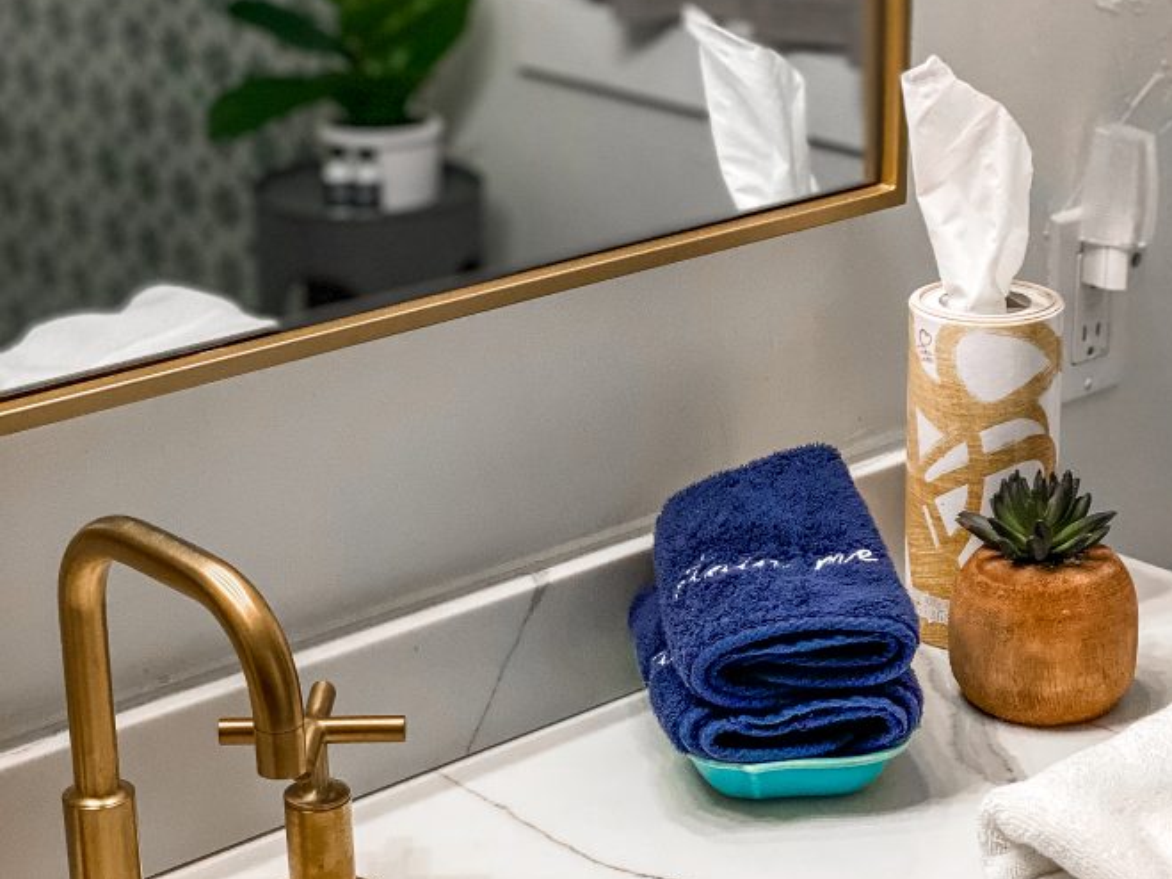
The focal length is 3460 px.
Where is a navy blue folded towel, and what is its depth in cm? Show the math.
Position in the image: (772, 723)
Endpoints: (646, 682), (904, 737)
Span in the image = sqrt((904 - 646)**2 + (737 - 682)**2) = 264 px
Real span ~ 11.9 cm
Depth = focal length * real span / span in the image = 3460 * 11.9 / 264 = 156.0 cm
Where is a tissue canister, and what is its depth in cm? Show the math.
Position in the image: (971, 427)
Endpoints: (923, 639), (1018, 282)
Span in the image = sqrt((1018 - 923)**2 + (639 - 282)**2) = 369 px
Real span ~ 18.0 cm
Depth = focal length * real span / span in the image = 3460 * 18.0 / 369 = 168.8 cm
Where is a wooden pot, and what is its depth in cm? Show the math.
Position in the image: (1044, 636)
Endpoints: (950, 637), (1137, 636)
Span in the image = sqrt((1137 - 950)**2 + (637 - 636)**2) = 187 px
Real span ~ 8.9 cm
Depth = focal length * real span / span in the image = 3460 * 8.9 / 187 = 164.7 cm
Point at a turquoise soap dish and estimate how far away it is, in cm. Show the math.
Position in the image: (797, 776)
Endpoints: (705, 782), (900, 753)
Span in the image = sqrt((900 - 705)**2 + (782 - 753)**2) = 197 px
Real span ~ 9.0 cm
Depth = focal length * real span / span in the image = 3460 * 9.0 / 197 = 158.1 cm
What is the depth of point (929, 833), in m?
1.574
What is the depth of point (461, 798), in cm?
160.4
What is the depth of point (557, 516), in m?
1.664
